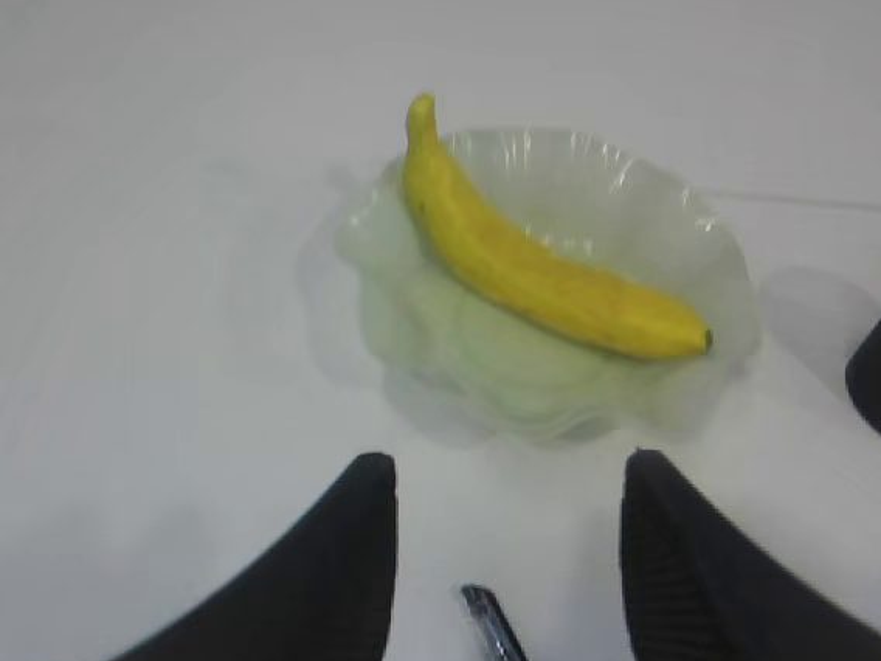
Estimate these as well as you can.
> Advance the TCP 30cm along its approach direction: would it remain short of the pen? Write 1 for yes and 0 for no.
0
> Tell me whether the banana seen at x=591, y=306 is left or right of the end effector.
Horizontally, the banana is offset from the gripper to the right.
> In the direction the gripper is pointing, how far off is the banana (centimeters)?
Along where the gripper points, the separation between its tips and the banana is 28.2cm.
